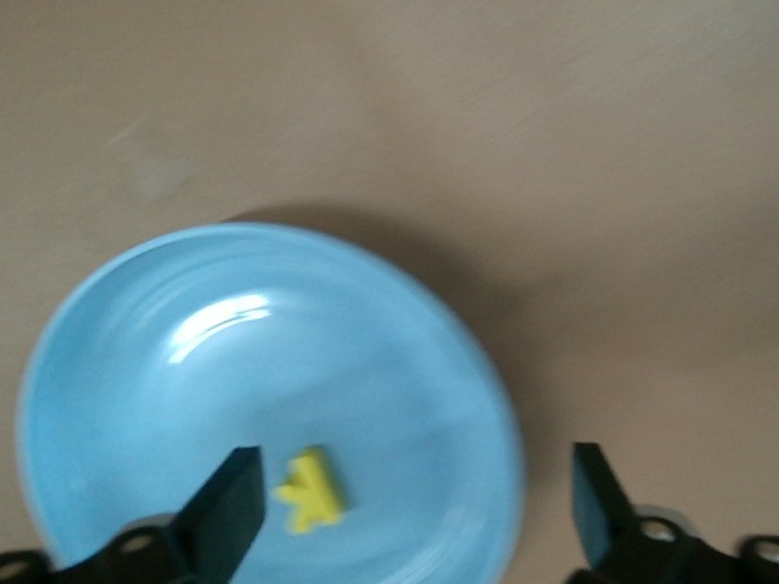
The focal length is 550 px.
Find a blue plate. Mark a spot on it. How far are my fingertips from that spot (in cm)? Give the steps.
Where the fingertips would meet: at (419, 457), depth ≈ 16.4 cm
Blue plate: at (217, 339), depth ≈ 22.3 cm
Forward = object depth - fingertip depth = 22.3 - 16.4 = 5.9 cm
Right of the fingertips ≈ -8.6 cm
Down from the fingertips ≈ -2.6 cm
Total distance = √(forward² + right² + down²) = √(5.9² + (-8.6)² + (-2.6)²) = 10.7 cm
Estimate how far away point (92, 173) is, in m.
0.22
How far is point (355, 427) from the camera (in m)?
0.23
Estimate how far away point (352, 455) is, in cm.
22.8
